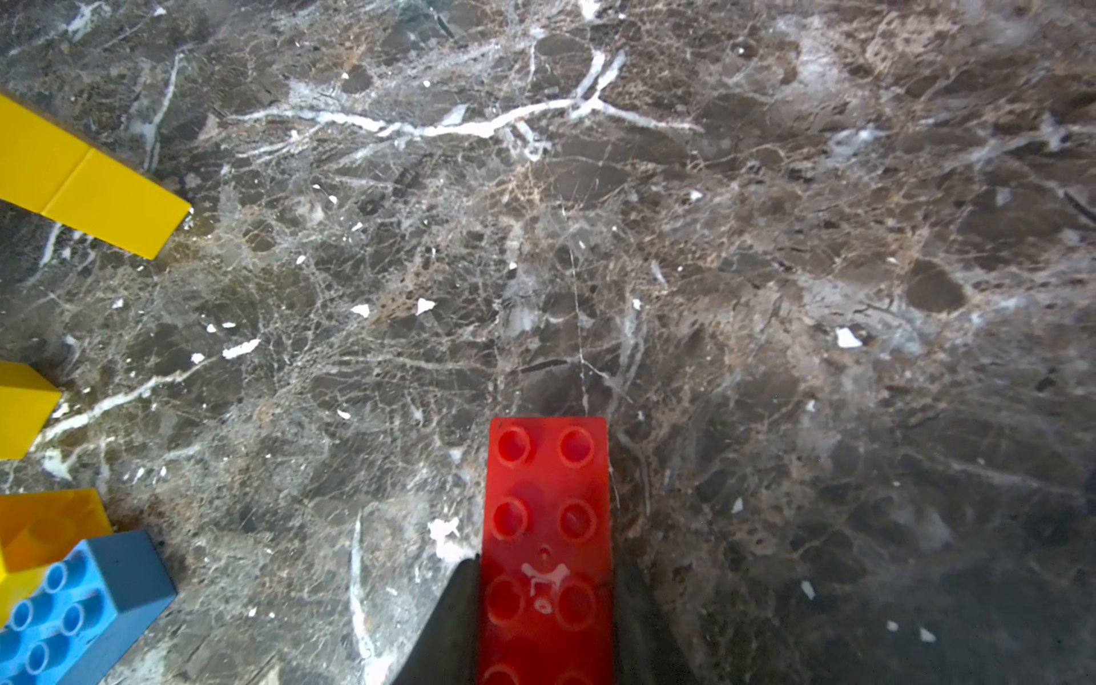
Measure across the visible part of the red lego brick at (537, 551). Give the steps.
Real span ~ 3.0 cm
Edge pixels: (482, 551), (611, 551)
Span in the image = 611 - 482 = 129 px
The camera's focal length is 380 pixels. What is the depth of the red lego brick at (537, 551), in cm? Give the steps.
Distance = focal length * real span / span in the image = 380 * 3.0 / 129 = 8.8 cm
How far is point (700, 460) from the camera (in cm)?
12.5
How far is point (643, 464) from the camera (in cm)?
12.8
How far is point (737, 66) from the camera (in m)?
0.15
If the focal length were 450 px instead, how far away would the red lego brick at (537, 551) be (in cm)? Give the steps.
Distance = focal length * real span / span in the image = 450 * 3.0 / 129 = 10.5 cm
